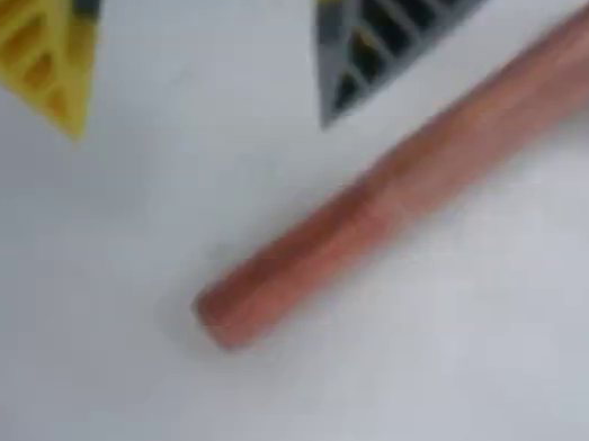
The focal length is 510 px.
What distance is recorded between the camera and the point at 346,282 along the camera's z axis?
0.524ft

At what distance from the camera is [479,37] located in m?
0.152

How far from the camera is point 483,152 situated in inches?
5.47

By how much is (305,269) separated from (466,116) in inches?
2.38

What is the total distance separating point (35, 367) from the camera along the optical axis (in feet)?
0.506

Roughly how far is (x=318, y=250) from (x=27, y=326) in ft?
0.292

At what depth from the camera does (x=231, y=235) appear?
0.503 ft

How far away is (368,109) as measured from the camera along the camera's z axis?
6.02 inches

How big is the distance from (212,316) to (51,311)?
0.049m

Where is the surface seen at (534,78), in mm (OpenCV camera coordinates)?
(64, -38, 136)

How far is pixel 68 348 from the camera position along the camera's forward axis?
0.154 meters

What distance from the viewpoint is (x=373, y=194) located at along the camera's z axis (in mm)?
141

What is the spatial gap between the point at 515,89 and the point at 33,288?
0.480 ft

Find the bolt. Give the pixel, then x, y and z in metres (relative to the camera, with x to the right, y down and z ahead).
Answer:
(396,179), at (0.028, -0.011, 0.140)

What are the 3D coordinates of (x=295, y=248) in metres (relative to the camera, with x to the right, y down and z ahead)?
(0.000, 0.008, 0.143)
